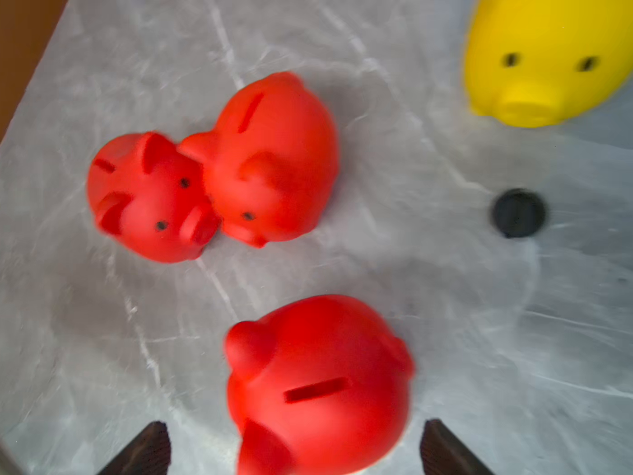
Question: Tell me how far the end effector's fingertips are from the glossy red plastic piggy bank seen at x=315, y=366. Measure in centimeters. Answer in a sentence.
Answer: The distance separating the glossy red plastic piggy bank seen at x=315, y=366 from the fingertips is 6 cm.

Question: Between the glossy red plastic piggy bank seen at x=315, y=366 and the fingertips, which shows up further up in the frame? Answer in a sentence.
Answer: The glossy red plastic piggy bank seen at x=315, y=366 is further up in the frame.

